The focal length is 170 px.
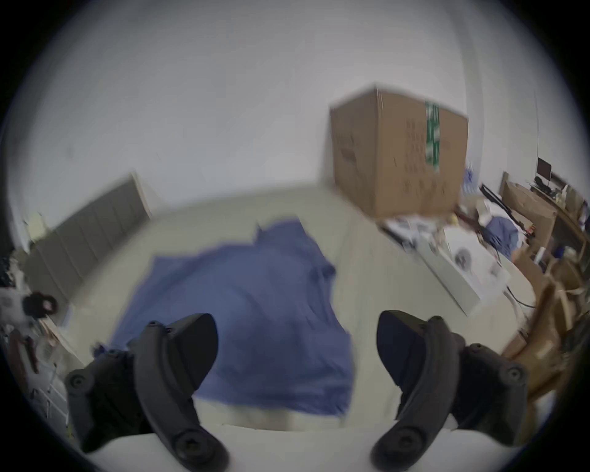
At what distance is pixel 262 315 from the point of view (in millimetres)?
353

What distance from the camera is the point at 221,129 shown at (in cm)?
92.9

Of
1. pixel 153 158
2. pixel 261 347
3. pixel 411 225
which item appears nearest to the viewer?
pixel 261 347

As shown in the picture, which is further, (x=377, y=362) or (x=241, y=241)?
(x=241, y=241)

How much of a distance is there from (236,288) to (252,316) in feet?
0.329

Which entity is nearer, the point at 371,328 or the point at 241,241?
the point at 371,328

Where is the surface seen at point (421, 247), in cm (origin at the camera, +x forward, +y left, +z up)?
(43.9, -38.3, -3.4)

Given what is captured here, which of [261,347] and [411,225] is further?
[411,225]

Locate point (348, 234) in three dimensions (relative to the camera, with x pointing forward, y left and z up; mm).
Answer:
(592, -187, 7)

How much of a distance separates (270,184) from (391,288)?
1.004 metres

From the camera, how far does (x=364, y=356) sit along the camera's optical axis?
0.256 m

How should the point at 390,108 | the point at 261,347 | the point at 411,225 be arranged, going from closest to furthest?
the point at 261,347 → the point at 390,108 → the point at 411,225

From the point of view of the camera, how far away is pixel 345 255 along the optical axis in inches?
19.73

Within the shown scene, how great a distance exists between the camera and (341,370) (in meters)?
0.239

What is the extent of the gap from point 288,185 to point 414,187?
78.8 centimetres

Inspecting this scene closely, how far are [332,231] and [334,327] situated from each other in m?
0.367

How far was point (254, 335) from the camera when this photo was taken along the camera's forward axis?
0.315 metres

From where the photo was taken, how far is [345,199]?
2.852 ft

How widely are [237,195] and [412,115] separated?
105.4 cm

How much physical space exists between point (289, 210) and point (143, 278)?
0.671 m

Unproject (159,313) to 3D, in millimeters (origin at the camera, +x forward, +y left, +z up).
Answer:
(341, 359, -204)

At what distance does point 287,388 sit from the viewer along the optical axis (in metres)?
0.220

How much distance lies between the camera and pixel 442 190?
0.594 meters
